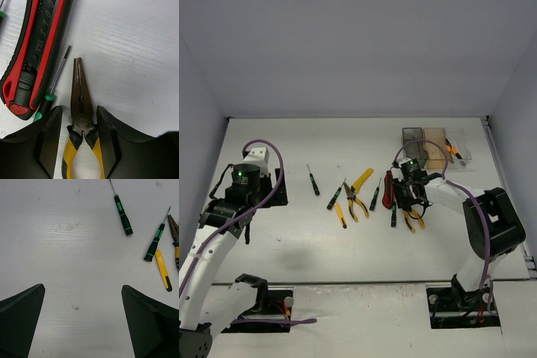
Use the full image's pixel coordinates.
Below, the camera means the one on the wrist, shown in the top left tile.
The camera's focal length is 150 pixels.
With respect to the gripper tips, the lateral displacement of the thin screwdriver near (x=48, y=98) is 3 cm to the left.
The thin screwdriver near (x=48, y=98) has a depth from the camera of 14 cm.
